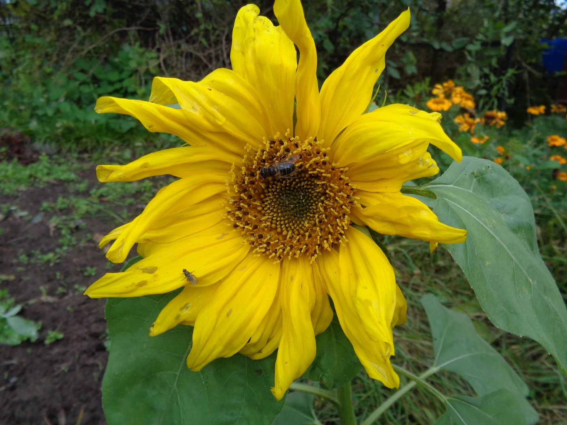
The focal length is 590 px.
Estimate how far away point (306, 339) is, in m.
0.169
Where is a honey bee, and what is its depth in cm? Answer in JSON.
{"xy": [280, 168], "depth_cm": 19.6}
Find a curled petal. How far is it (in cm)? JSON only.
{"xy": [172, 262], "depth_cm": 18.4}
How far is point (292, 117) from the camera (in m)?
0.189
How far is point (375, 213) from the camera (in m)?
0.172
